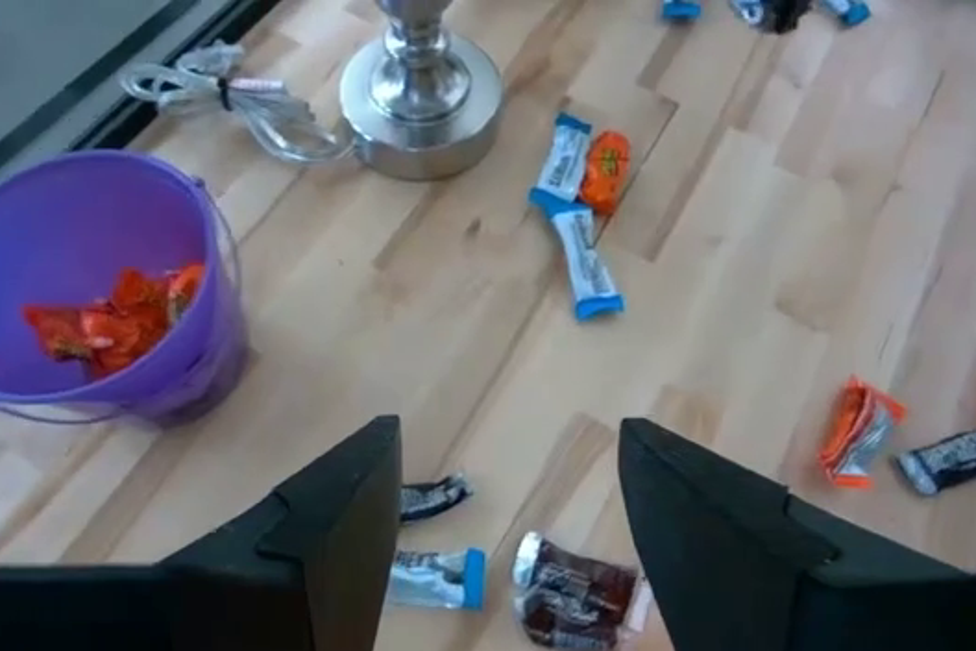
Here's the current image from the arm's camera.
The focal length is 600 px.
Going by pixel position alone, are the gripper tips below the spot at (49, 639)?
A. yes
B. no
B.
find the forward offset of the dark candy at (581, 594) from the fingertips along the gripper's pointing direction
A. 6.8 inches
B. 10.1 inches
A.
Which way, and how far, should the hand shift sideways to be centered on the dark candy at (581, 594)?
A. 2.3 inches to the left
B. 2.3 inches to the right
B.
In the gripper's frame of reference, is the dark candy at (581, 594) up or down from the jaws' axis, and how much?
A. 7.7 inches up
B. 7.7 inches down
B.
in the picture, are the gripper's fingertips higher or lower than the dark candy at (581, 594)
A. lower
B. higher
B.
